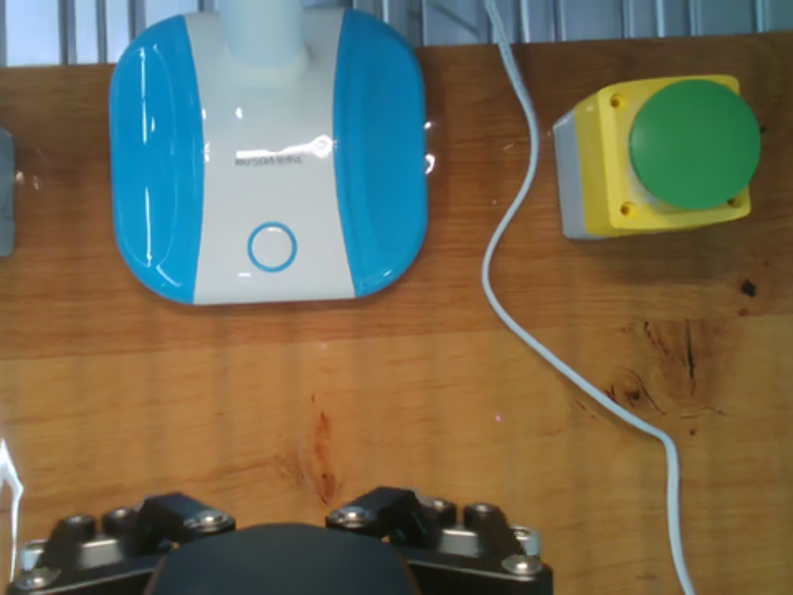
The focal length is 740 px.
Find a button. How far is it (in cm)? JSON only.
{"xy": [273, 242], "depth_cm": 39.3}
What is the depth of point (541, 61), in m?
0.428
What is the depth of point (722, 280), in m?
0.427
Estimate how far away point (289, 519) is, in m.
0.418
